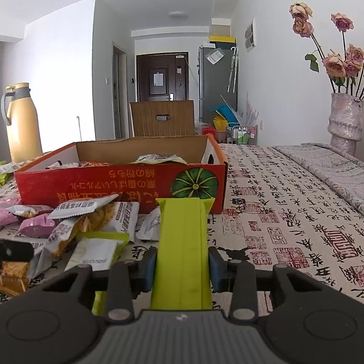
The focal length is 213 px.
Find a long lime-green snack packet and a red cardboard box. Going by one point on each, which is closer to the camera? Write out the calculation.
Long lime-green snack packet: at (183, 241), depth ≈ 13.7 cm
Red cardboard box: at (125, 184), depth ≈ 26.3 cm
Comparison: 13.7 < 26.3
Closer: long lime-green snack packet
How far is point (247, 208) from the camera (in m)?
0.296
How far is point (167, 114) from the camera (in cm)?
122.5
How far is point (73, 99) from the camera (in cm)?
241.5
